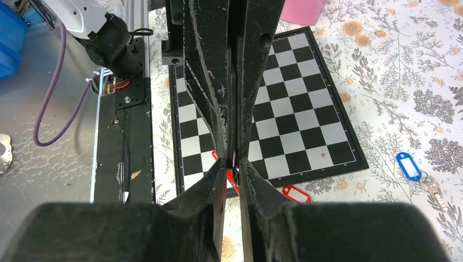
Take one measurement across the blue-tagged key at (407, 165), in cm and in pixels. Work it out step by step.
Physical span ≈ 4.9 cm
Endpoints: (400, 152), (416, 181)
Span in the image = √((416 - 400)² + (181 - 152)²) = 33 px
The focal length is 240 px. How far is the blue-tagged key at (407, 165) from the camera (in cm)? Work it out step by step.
Distance = focal length × physical span / span in the image = 240 × 4.9 / 33 = 35.6 cm
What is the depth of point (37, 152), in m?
0.52
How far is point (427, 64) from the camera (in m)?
0.44
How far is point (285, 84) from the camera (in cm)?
45.1
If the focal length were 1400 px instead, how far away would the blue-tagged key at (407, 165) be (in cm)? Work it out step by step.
Distance = focal length × physical span / span in the image = 1400 × 4.9 / 33 = 207.9 cm
